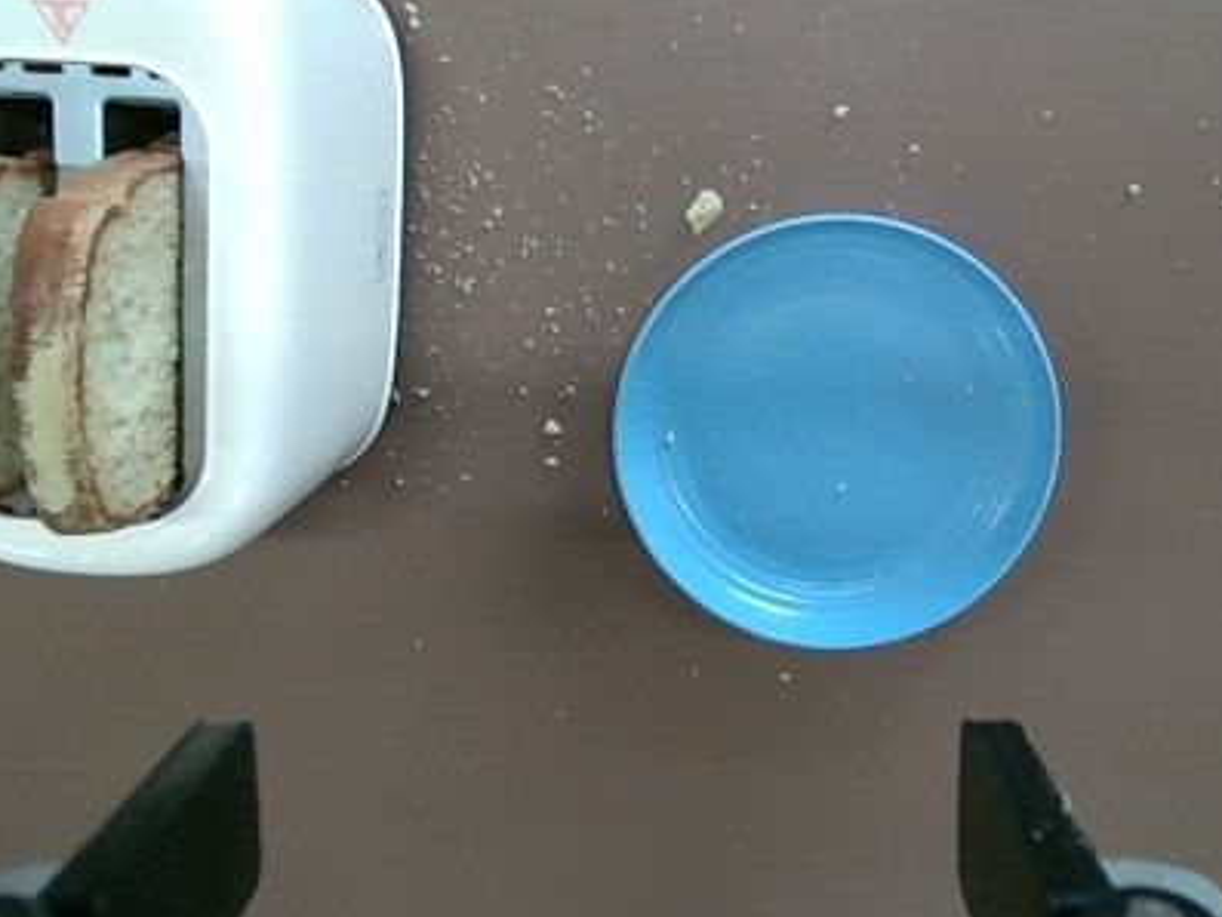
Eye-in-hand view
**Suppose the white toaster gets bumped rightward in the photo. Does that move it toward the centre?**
yes

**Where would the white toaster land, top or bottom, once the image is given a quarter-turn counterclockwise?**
bottom

